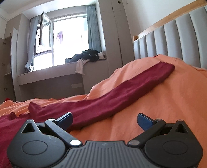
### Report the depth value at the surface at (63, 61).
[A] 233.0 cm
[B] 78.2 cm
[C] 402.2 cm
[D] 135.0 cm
A

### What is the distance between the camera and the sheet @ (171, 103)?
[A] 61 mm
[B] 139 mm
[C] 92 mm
B

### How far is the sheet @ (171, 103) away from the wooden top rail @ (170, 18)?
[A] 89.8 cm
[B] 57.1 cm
A

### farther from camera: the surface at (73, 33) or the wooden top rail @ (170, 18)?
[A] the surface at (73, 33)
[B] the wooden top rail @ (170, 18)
A

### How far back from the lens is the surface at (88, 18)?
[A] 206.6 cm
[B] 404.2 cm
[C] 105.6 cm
A

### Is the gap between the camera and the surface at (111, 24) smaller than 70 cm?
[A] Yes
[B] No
B

